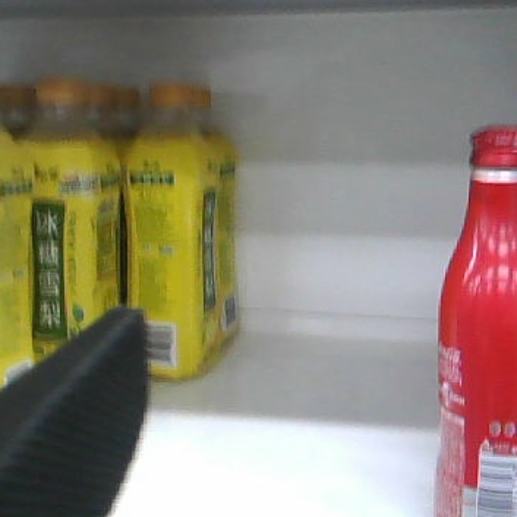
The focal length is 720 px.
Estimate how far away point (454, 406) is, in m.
0.313
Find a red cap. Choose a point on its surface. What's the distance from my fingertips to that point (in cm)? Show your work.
Where the fingertips would meet: pixel (367, 364), depth ~ 12.0 cm
Red cap: pixel (501, 147), depth ~ 29.9 cm
Forward = object depth - fingertip depth = 29.9 - 12.0 = 17.9 cm
Right of the fingertips ~ 5.6 cm
Down from the fingertips ~ -4.6 cm
Straight-line distance = sqrt(forward**2 + right**2 + down**2) = sqrt(17.9**2 + 5.6**2 + (-4.6)**2) = 19.3 cm
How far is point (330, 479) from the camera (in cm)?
39.1
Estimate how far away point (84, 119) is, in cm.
50.1
